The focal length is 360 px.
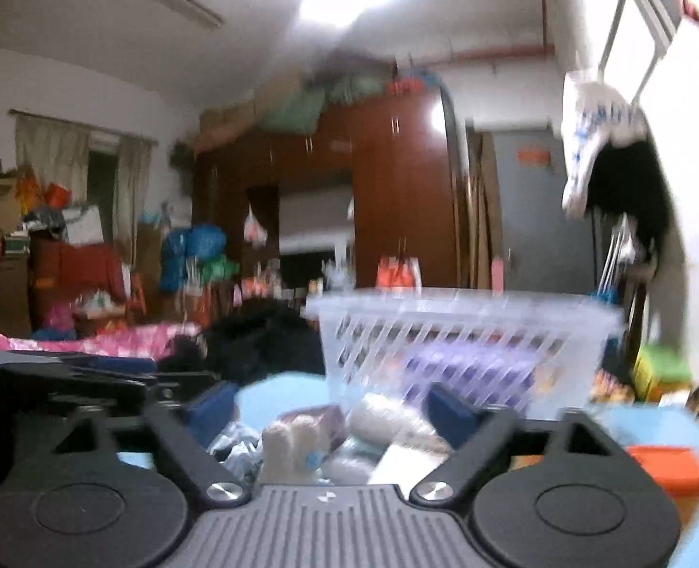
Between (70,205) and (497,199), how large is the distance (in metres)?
3.58

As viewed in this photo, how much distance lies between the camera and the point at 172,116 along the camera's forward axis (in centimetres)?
362.9

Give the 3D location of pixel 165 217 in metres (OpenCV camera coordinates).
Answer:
(-1.893, -0.715, 3.347)

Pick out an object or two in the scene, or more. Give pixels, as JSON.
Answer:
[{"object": "orange-lidded jar", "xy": [668, 471]}]

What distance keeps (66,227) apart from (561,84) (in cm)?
443.3

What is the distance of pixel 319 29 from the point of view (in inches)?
107.82

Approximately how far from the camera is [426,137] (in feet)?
8.13

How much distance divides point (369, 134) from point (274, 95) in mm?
1193

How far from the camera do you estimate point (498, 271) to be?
2624mm

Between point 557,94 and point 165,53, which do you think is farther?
point 165,53

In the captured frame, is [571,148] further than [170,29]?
No

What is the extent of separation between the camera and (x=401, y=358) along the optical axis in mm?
296

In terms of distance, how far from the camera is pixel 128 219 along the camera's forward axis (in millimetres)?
3217

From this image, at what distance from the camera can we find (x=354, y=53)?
9.309 feet

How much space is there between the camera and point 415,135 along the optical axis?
8.258 feet

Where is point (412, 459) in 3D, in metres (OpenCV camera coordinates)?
(0.042, 0.113, 0.210)

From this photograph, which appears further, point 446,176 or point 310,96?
point 310,96

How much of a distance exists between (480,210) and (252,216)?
205.6 centimetres
